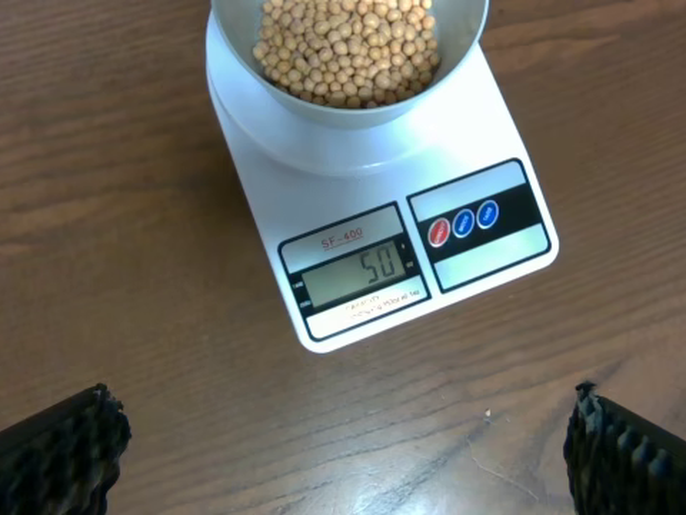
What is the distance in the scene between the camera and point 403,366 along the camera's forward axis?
260 millimetres

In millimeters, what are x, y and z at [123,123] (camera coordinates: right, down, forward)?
(-127, -77, 269)

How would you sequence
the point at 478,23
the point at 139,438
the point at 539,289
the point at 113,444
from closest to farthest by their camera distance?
1. the point at 113,444
2. the point at 478,23
3. the point at 139,438
4. the point at 539,289

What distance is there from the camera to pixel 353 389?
25.6cm

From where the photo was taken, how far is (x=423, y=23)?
22.5 centimetres

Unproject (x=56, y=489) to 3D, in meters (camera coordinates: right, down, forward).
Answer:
(-0.048, 0.039, 0.077)

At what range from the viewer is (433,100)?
0.810ft

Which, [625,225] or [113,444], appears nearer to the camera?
[113,444]

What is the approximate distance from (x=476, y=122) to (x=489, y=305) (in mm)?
104

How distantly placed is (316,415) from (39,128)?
22.7 centimetres

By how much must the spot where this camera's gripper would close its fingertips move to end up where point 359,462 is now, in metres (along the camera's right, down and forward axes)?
(0.008, 0.077, 0.156)

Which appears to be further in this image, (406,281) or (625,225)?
(625,225)

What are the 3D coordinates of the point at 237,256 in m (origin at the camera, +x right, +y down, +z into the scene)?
(-0.059, 0.000, 0.262)

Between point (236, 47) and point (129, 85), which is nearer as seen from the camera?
point (236, 47)

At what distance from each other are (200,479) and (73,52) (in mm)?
255

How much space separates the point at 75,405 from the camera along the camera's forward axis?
81mm

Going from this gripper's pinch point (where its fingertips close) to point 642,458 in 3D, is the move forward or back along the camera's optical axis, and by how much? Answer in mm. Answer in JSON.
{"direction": "back", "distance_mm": 23}

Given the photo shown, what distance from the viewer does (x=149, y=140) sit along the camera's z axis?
268 mm

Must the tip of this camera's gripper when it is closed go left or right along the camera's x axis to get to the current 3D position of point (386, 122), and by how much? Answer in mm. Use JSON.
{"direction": "right", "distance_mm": 20}

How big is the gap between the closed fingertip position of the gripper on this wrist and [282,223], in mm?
162

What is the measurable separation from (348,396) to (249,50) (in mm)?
185

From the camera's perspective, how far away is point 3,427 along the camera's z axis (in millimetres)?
243

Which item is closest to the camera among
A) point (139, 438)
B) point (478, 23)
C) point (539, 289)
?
point (478, 23)

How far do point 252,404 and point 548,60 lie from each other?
27.6 centimetres

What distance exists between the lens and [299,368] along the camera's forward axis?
0.26m

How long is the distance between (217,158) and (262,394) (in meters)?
0.14

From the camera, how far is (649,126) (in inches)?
11.40
